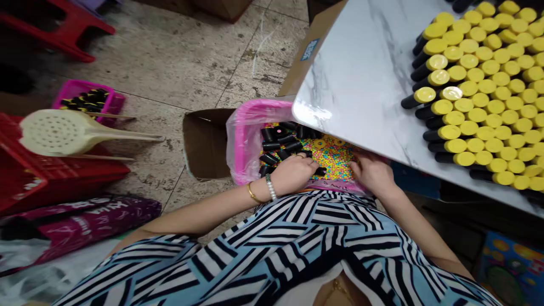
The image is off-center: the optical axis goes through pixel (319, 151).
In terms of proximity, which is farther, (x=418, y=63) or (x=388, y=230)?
(x=418, y=63)

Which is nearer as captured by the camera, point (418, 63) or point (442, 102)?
point (442, 102)

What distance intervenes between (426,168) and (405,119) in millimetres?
136

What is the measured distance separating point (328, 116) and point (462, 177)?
0.318 m

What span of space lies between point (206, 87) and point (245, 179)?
1.100 m

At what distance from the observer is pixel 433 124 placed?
0.892 feet

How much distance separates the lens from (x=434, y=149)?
271 millimetres

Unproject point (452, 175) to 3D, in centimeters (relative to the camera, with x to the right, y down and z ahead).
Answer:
(27.2, 6.5, 28.1)

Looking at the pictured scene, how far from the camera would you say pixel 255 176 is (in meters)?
0.307

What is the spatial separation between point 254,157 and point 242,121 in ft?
0.332

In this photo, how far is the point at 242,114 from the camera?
0.265 metres

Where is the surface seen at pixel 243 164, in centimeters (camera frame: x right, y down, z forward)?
(-16.0, 3.6, 29.1)

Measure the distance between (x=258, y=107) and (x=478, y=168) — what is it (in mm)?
475

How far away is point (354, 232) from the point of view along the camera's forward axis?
0.620 feet

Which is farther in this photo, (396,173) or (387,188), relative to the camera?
(396,173)

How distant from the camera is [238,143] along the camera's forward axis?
10.67 inches

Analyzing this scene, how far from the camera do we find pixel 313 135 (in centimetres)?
36.2

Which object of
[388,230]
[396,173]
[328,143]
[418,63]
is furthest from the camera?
[396,173]

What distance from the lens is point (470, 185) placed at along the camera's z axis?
0.937ft

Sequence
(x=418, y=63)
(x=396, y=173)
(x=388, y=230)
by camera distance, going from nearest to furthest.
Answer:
(x=388, y=230), (x=418, y=63), (x=396, y=173)

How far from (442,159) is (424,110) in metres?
0.135

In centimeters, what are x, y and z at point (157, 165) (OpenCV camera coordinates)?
(-116.6, 13.3, 99.0)

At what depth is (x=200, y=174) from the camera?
63.0 cm
